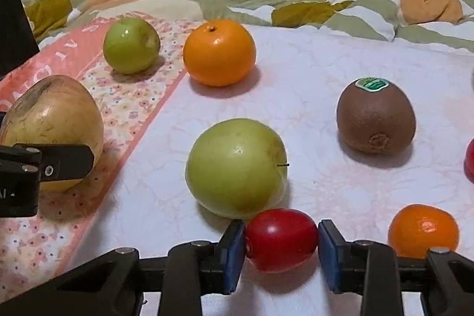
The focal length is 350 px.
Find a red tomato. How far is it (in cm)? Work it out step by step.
Location: (280, 236)
Edge pixels: (279, 209), (284, 271)
Apparent size = √((284 - 279)² + (271 - 209)²) = 62 px
Real size ≈ 2.5 cm
Depth = focal length × real size / apparent size = 350 × 2.5 / 62 = 14.1 cm
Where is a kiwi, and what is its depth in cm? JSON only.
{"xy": [376, 120], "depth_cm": 20.5}
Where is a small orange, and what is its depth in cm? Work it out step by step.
Location: (219, 54)
Edge pixels: (183, 62), (254, 44)
Apparent size = √((254 - 183)² + (62 - 44)²) = 73 px
Real size ≈ 5.8 cm
Depth = focal length × real size / apparent size = 350 × 5.8 / 73 = 27.8 cm
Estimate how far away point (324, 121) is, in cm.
25.0
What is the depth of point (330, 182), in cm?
21.2
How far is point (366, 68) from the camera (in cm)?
29.9
